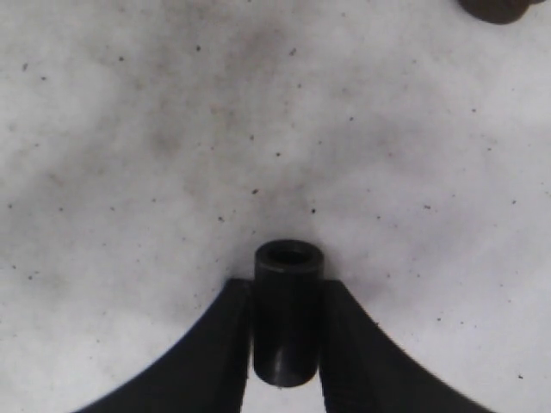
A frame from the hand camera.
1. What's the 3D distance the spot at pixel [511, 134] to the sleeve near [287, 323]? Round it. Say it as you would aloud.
Eight centimetres
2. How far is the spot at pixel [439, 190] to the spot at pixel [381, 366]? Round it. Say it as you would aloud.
Six centimetres
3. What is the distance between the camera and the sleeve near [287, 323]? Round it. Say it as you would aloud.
Ten centimetres
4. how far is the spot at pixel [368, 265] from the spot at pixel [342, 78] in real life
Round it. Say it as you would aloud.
Five centimetres
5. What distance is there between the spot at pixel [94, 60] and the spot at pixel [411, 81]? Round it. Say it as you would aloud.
Seven centimetres
